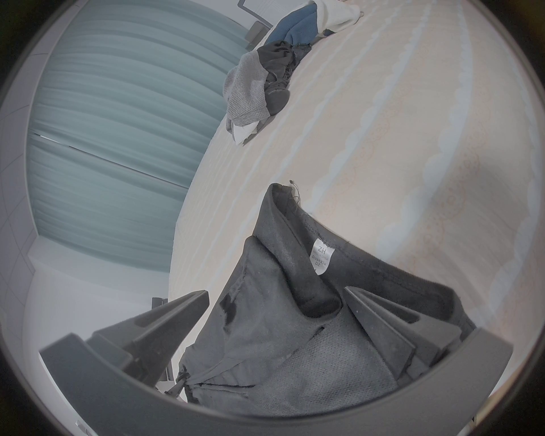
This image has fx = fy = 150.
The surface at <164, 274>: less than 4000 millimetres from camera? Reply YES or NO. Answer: YES
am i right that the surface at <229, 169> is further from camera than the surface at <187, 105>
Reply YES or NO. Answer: NO
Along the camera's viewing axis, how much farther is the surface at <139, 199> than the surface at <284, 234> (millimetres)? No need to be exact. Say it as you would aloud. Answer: one thousand one hundred fifty-seven millimetres
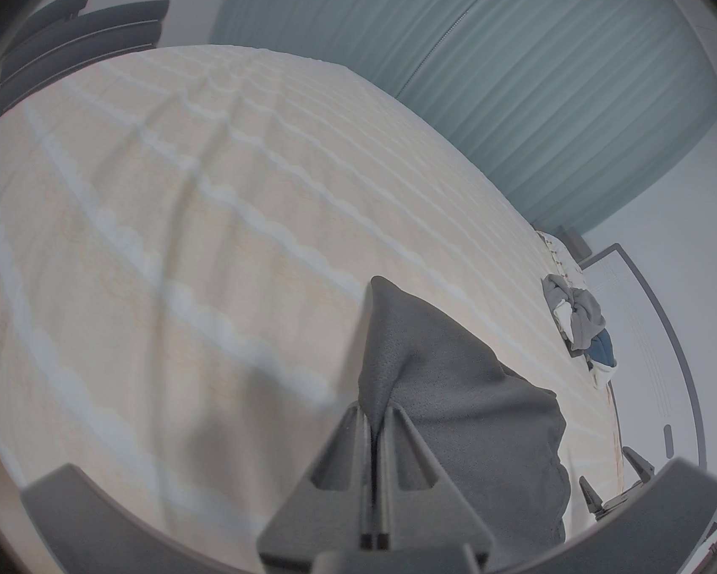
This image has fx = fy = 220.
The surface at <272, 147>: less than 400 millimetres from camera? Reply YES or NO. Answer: YES
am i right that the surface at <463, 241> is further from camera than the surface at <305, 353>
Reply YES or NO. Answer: YES
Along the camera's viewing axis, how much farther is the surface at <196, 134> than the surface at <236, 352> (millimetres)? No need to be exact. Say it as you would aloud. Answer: fifty-one millimetres
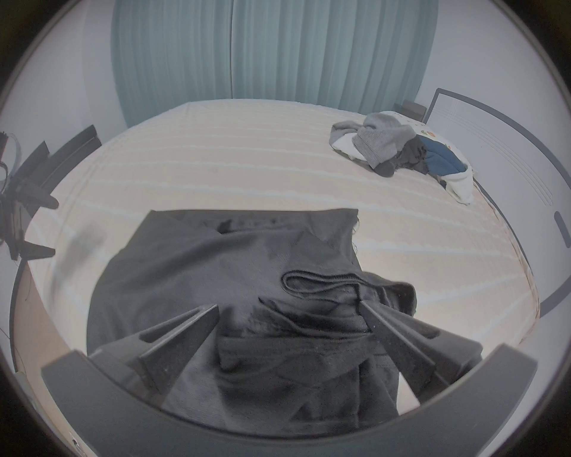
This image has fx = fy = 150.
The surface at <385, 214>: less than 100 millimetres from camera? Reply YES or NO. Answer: NO
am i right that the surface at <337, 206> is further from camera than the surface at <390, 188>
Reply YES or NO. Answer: NO
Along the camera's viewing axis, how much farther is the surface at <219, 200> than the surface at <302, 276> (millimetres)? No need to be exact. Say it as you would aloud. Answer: seventy-nine millimetres
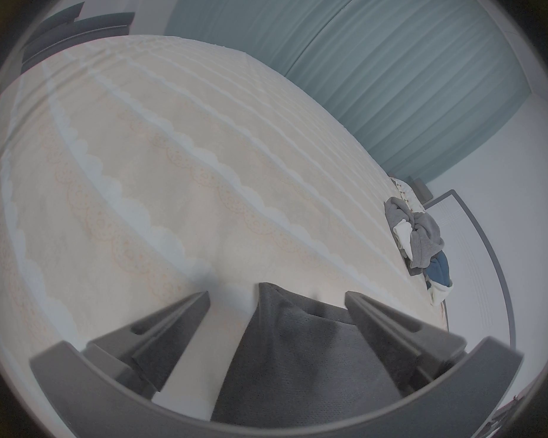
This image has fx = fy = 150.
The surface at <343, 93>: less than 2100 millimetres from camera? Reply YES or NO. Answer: YES
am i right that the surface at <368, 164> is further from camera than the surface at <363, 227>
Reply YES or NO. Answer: YES
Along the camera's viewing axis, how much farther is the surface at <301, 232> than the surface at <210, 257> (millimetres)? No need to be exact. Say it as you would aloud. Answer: fifty-six millimetres
